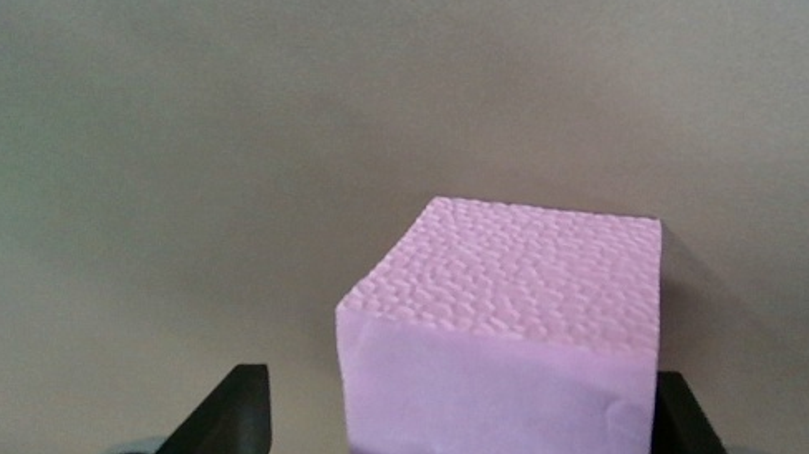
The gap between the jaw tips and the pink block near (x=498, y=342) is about 6 cm.
